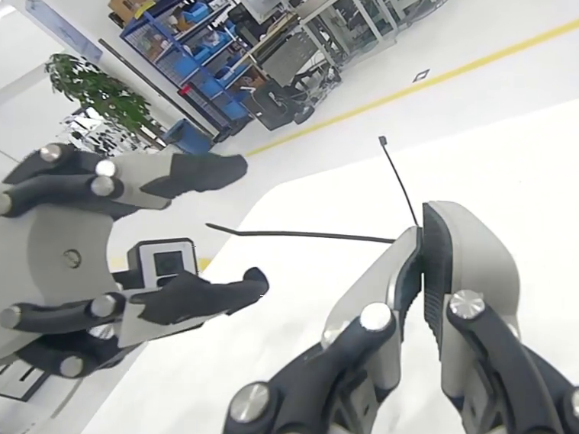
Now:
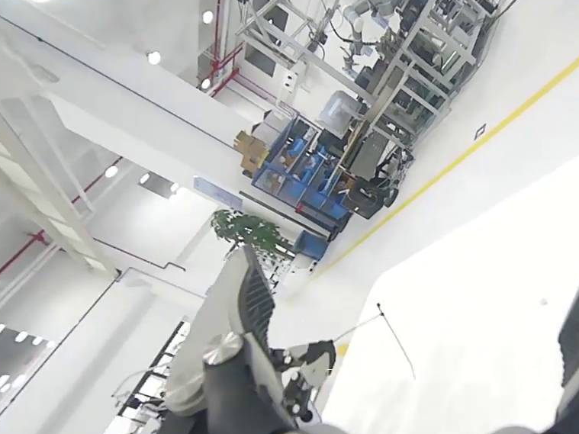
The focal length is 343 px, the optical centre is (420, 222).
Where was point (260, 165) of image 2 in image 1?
[138, 16]
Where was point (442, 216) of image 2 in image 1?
[356, 150]
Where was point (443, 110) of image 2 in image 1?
[388, 39]
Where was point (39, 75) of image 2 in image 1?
out of view
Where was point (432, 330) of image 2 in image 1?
[336, 259]
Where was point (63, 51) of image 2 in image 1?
out of view
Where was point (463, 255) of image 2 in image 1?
[398, 178]
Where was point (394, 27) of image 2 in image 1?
out of view
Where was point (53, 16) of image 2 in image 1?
out of view
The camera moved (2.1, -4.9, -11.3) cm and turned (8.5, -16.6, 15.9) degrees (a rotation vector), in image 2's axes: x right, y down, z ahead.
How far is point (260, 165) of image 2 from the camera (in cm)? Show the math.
In image 1: (138, 16)
Lens distortion: small
Without the rotation = (138, 16) rotated by (-8.5, 16.6, -15.9) degrees = (257, 160)
Disparity in y = 160 − 165 = -5 px, too small to triangulate
Depth ≈ 522.7 cm
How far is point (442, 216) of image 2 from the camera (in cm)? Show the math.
In image 1: (356, 150)
Lens distortion: small
Without the rotation = (356, 150) rotated by (-8.5, 16.6, -15.9) degrees = (446, 208)
Disparity in y = 208 − 216 = -8 px, too small to triangulate
Depth ≈ 244.4 cm
